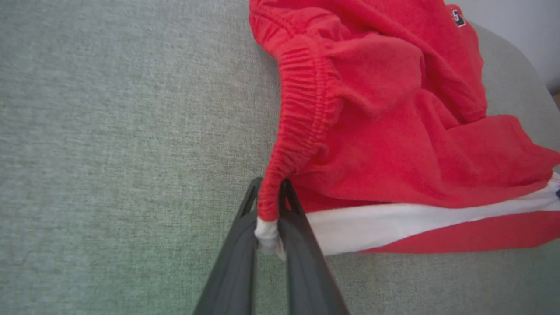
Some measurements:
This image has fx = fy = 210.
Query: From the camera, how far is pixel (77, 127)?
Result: The camera is 10.5 cm from pixel (77, 127).
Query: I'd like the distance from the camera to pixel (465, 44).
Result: The depth is 18.1 cm.
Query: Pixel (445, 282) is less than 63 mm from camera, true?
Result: Nope
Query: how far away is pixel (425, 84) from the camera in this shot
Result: I'd estimate 18.1 cm.
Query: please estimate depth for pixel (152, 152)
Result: Estimated at 11.3 cm.
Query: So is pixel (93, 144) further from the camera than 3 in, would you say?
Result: Yep
